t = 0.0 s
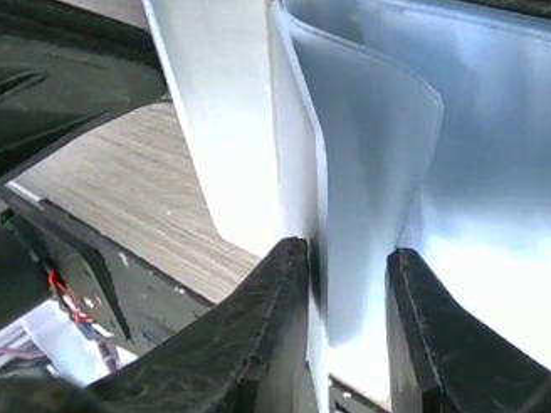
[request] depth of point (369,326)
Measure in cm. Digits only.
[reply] 16.7
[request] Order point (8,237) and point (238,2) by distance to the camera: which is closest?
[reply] point (238,2)
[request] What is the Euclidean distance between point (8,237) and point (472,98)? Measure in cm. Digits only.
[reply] 41.3
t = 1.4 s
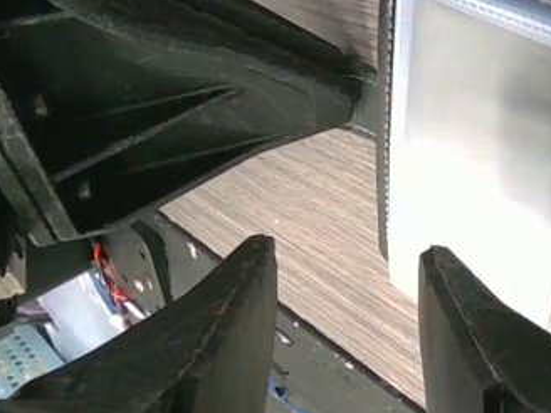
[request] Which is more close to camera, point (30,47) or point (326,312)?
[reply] point (30,47)
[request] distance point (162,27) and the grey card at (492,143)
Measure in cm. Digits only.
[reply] 7.5
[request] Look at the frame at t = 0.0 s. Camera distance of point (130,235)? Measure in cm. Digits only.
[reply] 36.9
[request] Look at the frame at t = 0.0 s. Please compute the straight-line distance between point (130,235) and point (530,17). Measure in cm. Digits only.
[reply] 27.9
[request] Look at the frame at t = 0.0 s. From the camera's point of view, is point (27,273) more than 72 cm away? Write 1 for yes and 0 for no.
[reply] 0
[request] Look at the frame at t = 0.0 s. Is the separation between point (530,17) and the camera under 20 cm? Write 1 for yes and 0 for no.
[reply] 1
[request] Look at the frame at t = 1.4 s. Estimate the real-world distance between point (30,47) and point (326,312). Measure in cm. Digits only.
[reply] 16.9
